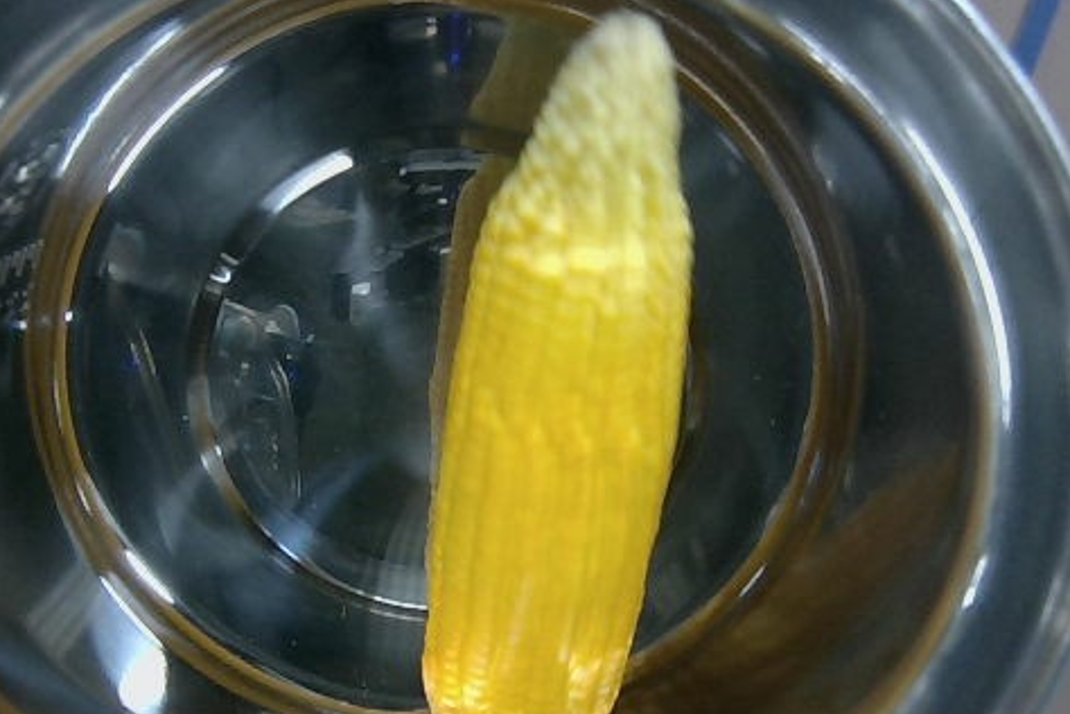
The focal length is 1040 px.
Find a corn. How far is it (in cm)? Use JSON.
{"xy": [565, 394], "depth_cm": 19.7}
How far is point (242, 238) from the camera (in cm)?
25.4
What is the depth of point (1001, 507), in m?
0.194
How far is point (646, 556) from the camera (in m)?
0.226
